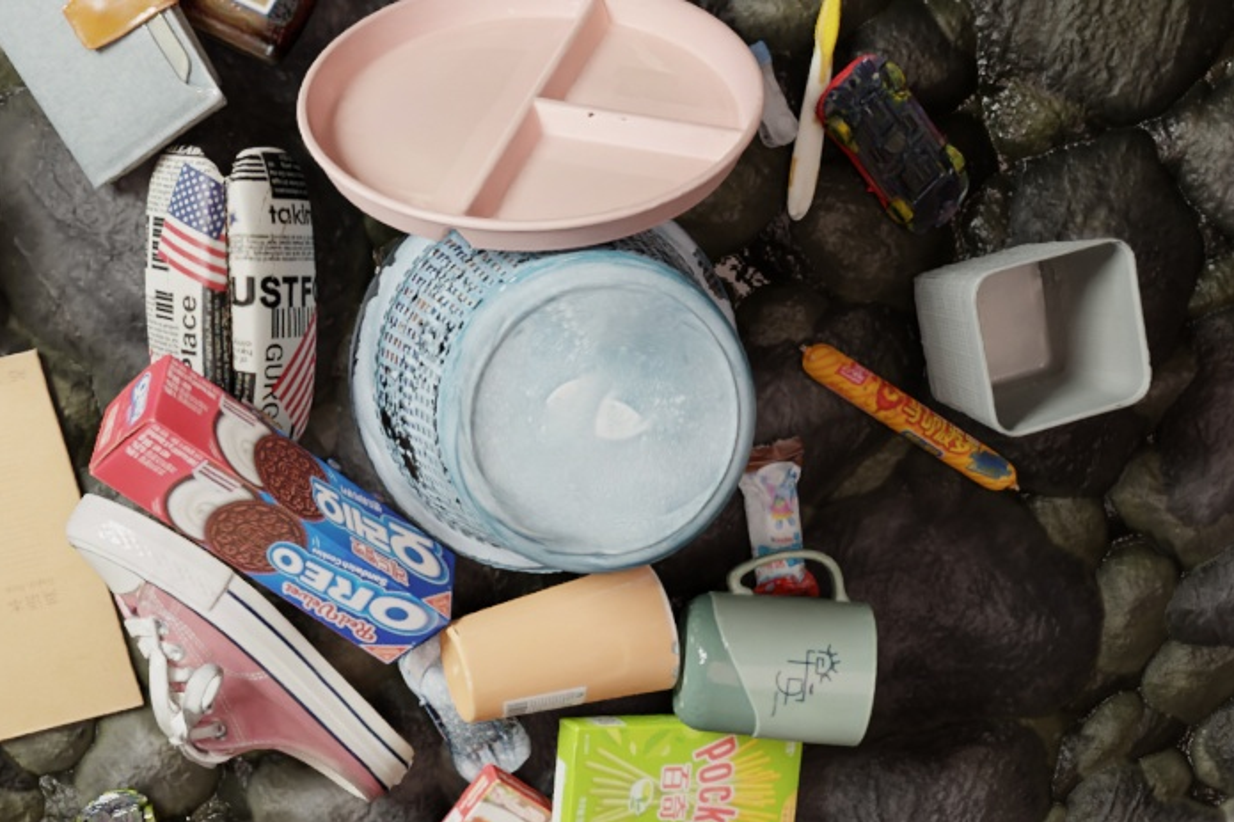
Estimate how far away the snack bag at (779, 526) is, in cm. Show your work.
Opposite edges: (768, 444), (786, 595)
Real size ≈ 9.0 cm
Size in pixels = √((786 - 768)² + (595 - 444)²) = 152 px
Focal length ≈ 1630 px
Depth = focal length × real size / size in pixels = 1630 × 9.0 / 152 = 96.5 cm
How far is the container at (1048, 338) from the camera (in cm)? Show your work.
Opposite edges: (919, 333), (1147, 333)
Real size ≈ 12.7 cm
Size in pixels = 1147 - 919 = 228 px
Depth = focal length × real size / size in pixels = 1630 × 12.7 / 228 = 90.8 cm
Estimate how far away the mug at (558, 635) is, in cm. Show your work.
Opposite edges: (442, 665), (676, 624)
Real size ≈ 13.5 cm
Size in pixels = √((676 - 442)² + (665 - 624)²) = 238 px
Depth = focal length × real size / size in pixels = 1630 × 13.5 / 238 = 92.5 cm
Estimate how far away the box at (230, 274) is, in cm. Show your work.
Opposite edges: (284, 150), (284, 436)
Real size ≈ 15.4 cm
Size in pixels = 436 - 150 = 286 px
Depth = focal length × real size / size in pixels = 1630 × 15.4 / 286 = 87.8 cm
